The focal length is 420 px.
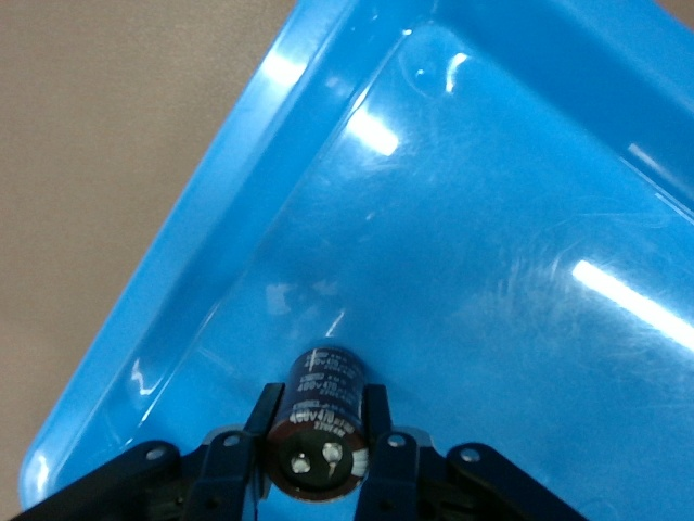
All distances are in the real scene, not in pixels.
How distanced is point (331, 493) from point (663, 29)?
0.150 metres

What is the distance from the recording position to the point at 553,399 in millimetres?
160

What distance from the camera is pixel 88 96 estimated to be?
0.500 ft

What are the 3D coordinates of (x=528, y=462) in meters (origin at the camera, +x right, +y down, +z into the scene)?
(0.071, 0.079, 0.166)

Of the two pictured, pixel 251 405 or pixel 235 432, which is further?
pixel 251 405

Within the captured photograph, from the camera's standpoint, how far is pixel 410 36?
138 millimetres

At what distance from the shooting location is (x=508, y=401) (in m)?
0.162

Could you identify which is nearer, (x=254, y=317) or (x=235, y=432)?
(x=235, y=432)

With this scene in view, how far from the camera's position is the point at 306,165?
0.148 m

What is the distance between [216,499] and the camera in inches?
3.43

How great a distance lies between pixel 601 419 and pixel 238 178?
6.26 inches

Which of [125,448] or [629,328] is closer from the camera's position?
[629,328]

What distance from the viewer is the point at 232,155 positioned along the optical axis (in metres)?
0.122

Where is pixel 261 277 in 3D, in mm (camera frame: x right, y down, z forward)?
(-34, 5, 160)

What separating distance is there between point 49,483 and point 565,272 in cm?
20.3

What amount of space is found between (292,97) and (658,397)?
0.168 metres

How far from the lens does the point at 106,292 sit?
0.550ft

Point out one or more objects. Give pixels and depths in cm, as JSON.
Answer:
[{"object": "small black cylindrical capacitor", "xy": [318, 430], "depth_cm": 11.4}]
